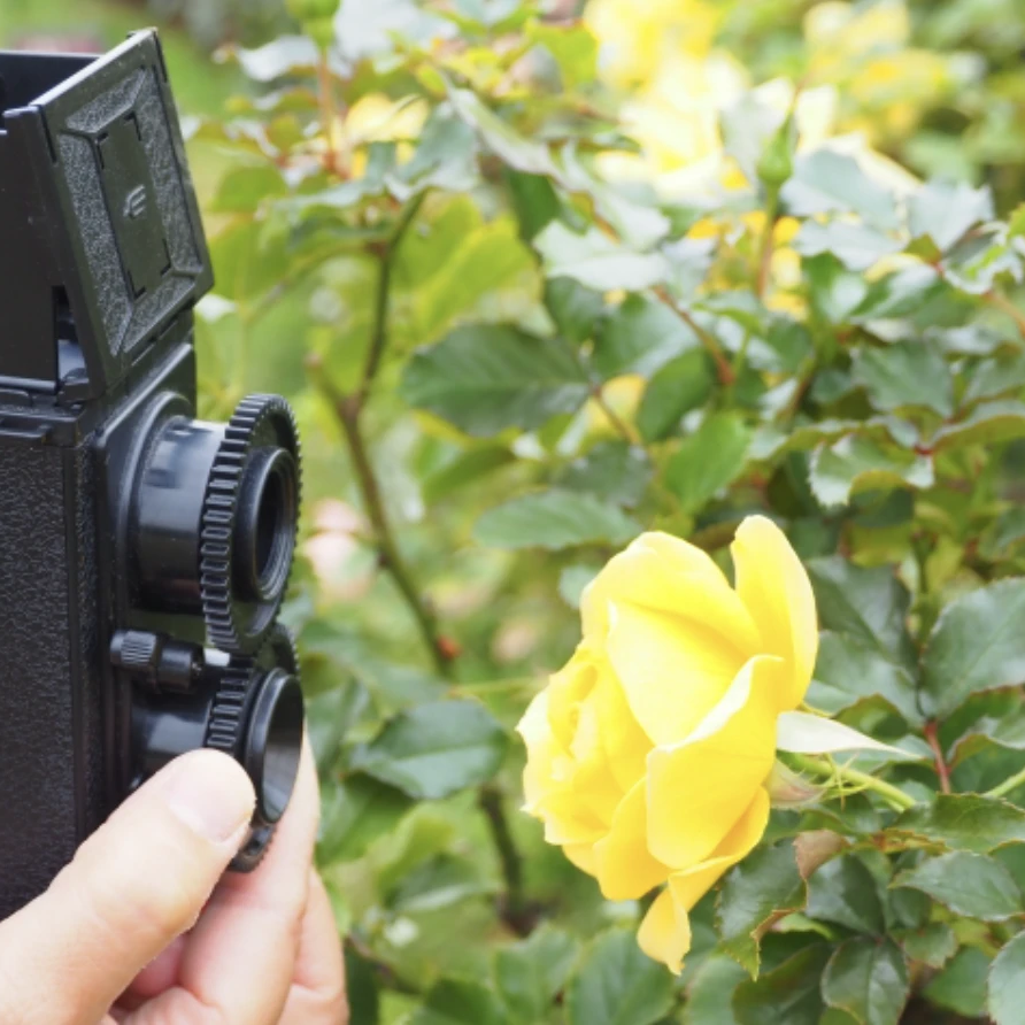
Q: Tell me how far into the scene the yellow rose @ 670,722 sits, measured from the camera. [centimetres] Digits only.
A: 33.7
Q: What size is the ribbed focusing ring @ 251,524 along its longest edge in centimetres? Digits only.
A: 4.4
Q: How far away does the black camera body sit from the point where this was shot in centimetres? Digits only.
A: 37.6
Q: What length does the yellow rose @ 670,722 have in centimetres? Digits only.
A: 6.5
